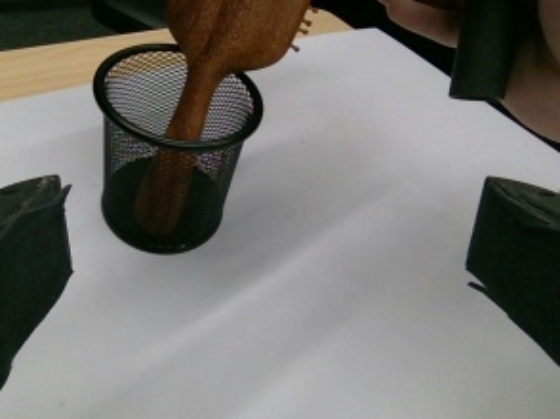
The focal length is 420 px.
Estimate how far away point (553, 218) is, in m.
0.074
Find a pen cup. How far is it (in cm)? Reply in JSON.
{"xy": [140, 79], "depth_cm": 24.4}
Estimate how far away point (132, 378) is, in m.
0.212
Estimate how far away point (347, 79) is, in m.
0.471
